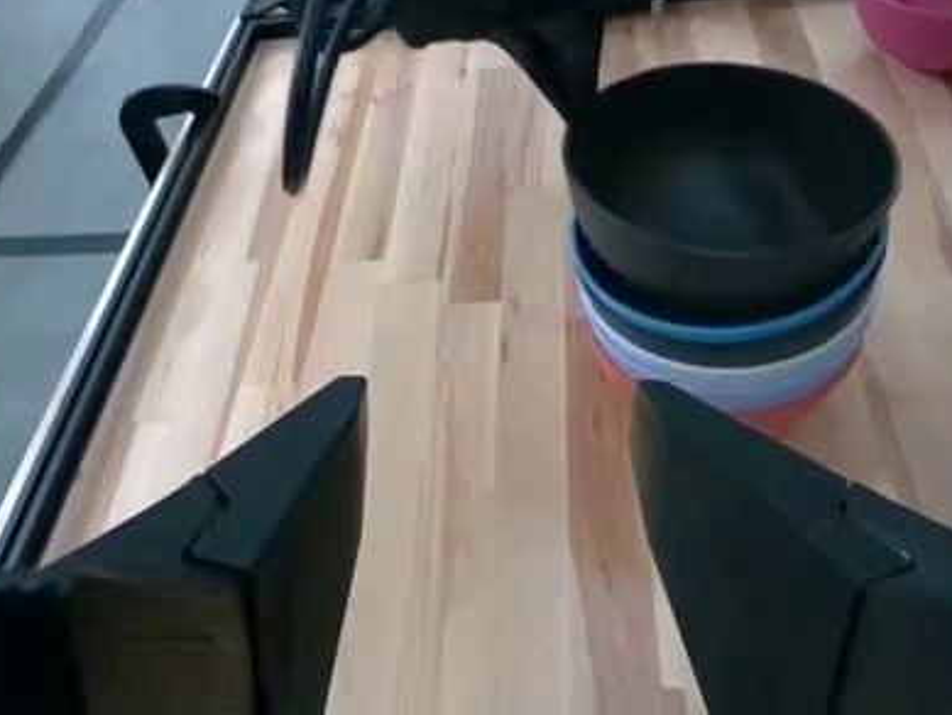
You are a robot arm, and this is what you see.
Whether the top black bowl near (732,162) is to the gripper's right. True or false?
True.
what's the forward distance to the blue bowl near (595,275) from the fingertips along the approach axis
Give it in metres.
0.275 metres.
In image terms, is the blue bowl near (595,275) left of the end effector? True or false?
False.
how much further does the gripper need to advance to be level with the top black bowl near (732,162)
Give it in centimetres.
31.5 centimetres.
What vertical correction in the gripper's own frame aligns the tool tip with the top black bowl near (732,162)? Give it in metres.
Down by 0.028 metres.
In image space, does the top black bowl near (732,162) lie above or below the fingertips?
Above.
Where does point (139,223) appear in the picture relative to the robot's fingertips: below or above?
Above.
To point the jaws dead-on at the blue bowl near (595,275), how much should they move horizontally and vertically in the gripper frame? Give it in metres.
Right by 0.065 metres, down by 0.076 metres.
